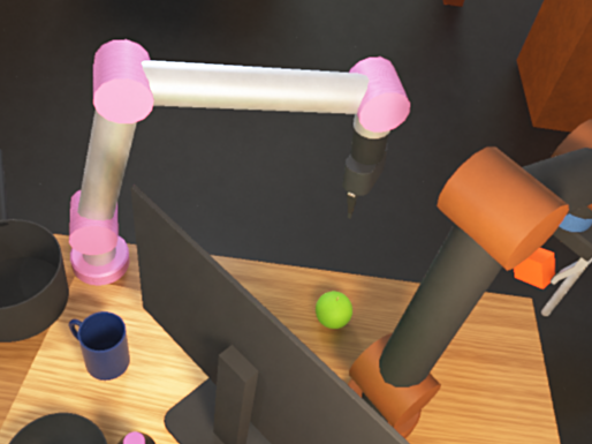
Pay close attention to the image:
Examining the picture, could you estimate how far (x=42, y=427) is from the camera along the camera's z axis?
1063 millimetres

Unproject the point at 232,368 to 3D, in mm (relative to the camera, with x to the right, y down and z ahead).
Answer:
(-88, 202, 899)

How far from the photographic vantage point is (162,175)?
2588 mm

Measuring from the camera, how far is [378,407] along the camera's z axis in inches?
42.70

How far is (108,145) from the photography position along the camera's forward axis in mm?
1039

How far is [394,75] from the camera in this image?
43.04 inches

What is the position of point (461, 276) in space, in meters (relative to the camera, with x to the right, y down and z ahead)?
(0.216, 0.071, 0.857)

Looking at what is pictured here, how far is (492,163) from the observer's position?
79.1 centimetres

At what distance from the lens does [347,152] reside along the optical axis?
9.208ft

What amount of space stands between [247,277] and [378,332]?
0.943 feet

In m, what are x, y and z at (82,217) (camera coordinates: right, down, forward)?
(-0.386, -0.008, 1.170)

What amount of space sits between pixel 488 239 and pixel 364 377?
15.76 inches

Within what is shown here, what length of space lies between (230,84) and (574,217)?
1.880 feet

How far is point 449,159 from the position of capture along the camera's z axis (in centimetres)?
285.9

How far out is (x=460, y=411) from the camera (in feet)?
3.97

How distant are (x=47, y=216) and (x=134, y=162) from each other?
0.41m

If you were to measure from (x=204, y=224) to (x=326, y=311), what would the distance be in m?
1.29
